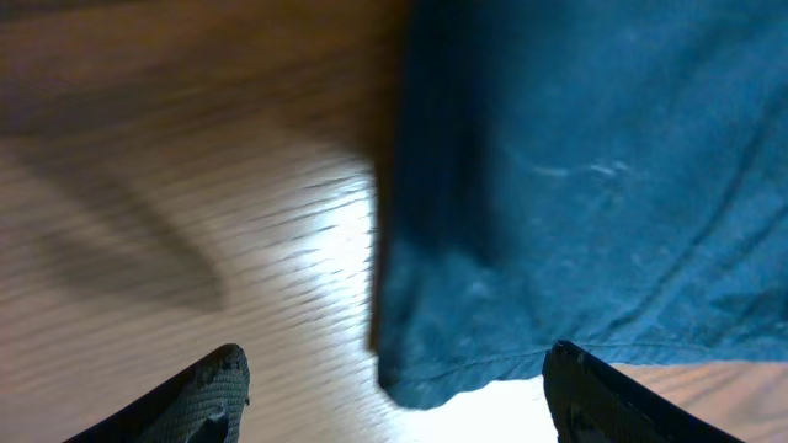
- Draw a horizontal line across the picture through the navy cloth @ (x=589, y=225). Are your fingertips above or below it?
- In the picture, the fingertips are below the navy cloth @ (x=589, y=225).
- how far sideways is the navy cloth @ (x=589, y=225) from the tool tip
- It comes to 2.3 inches right.
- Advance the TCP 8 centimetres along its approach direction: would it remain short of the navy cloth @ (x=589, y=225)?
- No
